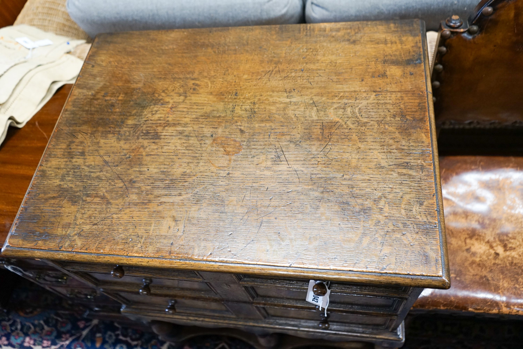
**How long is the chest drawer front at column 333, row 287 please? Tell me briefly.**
Somewhere around 26.1cm.

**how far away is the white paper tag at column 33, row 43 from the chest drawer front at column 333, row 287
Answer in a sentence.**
That's roughly 88.5cm.

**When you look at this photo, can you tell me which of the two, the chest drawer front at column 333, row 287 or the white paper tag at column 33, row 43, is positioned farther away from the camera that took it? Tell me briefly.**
Probably the white paper tag.

